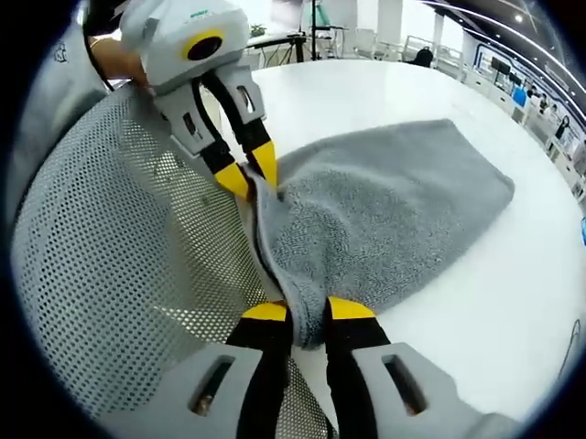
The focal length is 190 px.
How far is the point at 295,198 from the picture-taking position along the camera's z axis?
153 millimetres

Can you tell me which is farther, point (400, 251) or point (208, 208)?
point (208, 208)

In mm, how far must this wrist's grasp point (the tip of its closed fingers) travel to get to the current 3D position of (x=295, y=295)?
34

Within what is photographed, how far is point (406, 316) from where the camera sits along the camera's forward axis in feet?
0.378

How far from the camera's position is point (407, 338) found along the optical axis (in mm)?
105

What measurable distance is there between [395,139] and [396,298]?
0.176m

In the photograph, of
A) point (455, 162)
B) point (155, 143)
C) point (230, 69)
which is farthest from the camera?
point (455, 162)

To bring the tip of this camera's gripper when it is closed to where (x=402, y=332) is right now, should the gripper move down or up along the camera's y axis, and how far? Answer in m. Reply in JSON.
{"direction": "down", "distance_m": 0.031}

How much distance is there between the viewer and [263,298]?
0.441 ft

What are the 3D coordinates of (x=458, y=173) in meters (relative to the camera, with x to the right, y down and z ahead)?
(0.189, -0.050, 0.178)

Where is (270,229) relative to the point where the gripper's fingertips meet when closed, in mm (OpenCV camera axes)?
(-34, -45, 6)

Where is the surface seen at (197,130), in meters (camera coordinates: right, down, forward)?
(-0.082, -0.065, 0.123)

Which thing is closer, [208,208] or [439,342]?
[439,342]

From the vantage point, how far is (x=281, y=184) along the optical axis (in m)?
0.172

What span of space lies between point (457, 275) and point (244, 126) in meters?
0.225

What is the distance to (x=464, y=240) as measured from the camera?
13.9cm

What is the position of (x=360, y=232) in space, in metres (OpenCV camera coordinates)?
(0.043, 0.014, 0.142)

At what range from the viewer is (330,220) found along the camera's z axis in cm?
13.9

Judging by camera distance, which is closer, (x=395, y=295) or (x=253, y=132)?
(x=395, y=295)

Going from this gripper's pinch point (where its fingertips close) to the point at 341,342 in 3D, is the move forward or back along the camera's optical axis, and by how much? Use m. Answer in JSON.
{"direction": "back", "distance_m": 0.062}

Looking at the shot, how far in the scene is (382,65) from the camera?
569 millimetres

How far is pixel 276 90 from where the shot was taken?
1.222ft

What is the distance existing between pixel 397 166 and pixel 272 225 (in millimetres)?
139

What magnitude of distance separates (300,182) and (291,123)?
0.509 ft

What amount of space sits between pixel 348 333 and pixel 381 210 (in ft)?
0.349

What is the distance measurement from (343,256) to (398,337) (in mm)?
76

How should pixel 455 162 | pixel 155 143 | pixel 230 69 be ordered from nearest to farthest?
1. pixel 230 69
2. pixel 155 143
3. pixel 455 162
